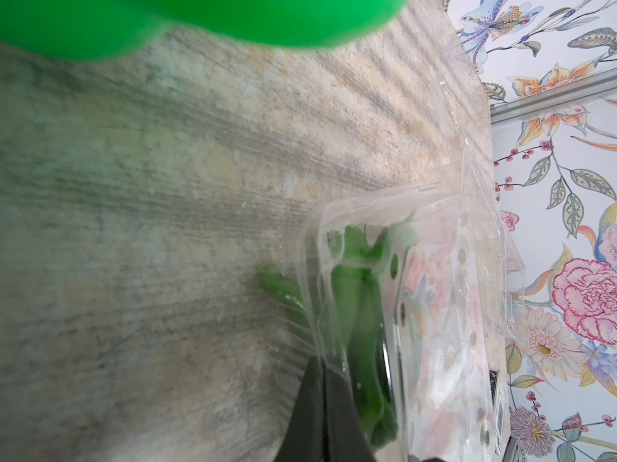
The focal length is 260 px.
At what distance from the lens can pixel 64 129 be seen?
87 mm

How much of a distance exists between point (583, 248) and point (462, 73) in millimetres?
446

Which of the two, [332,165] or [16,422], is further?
[332,165]

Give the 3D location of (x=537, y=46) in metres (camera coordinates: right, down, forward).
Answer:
(0.418, -0.315, 0.437)

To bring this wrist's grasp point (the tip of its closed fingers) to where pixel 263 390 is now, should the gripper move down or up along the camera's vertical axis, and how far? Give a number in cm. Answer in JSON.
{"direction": "down", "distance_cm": 2.5}

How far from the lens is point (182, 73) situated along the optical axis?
112 mm

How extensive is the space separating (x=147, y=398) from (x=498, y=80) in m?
0.734

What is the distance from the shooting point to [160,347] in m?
0.103

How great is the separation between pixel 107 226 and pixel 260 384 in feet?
0.304

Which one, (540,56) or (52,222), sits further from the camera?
(540,56)

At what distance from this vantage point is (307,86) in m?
0.163

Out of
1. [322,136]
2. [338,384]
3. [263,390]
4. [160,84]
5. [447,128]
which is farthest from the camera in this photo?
[447,128]

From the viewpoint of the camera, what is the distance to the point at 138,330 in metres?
0.098

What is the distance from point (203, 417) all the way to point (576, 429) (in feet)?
2.596

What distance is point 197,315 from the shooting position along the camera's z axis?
112 mm

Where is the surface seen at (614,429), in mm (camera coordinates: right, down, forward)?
(600, 366, 476)

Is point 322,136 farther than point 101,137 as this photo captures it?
Yes

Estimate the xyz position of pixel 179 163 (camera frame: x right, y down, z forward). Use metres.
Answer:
(-0.052, -0.026, 0.109)

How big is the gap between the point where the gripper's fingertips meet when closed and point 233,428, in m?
0.058

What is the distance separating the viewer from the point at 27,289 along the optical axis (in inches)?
3.17

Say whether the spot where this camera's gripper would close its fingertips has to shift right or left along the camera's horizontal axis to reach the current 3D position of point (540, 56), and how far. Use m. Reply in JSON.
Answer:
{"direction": "right", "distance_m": 0.439}

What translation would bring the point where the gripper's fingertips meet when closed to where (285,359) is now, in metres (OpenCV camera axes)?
(-0.018, 0.016, 0.046)

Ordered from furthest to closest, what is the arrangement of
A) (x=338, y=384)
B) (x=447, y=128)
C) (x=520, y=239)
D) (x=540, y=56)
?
(x=520, y=239) > (x=540, y=56) > (x=447, y=128) > (x=338, y=384)

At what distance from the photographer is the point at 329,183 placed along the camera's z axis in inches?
6.79

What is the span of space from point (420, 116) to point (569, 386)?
2.154 feet

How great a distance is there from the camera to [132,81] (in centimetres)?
9.9

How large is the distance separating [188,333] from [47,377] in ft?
0.128
